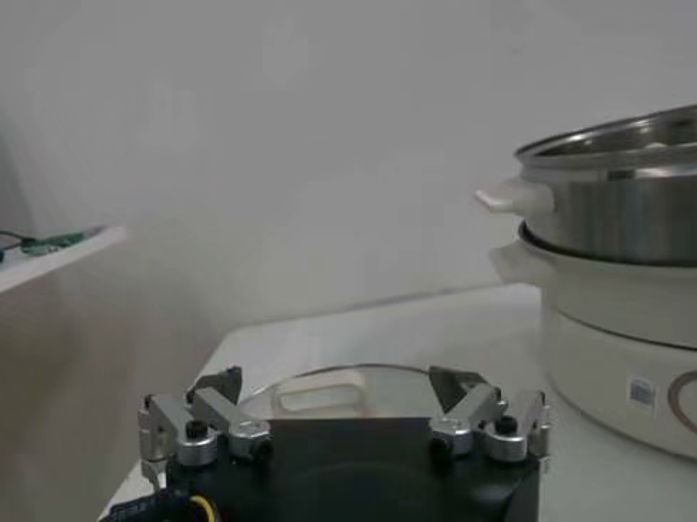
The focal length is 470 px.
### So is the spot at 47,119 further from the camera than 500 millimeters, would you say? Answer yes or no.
yes

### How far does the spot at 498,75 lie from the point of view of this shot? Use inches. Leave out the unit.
26.2

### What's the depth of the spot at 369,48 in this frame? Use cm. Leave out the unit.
67.0

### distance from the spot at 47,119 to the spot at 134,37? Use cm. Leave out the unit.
20.5

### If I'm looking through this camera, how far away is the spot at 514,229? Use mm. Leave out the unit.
719

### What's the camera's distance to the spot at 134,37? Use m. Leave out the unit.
0.691

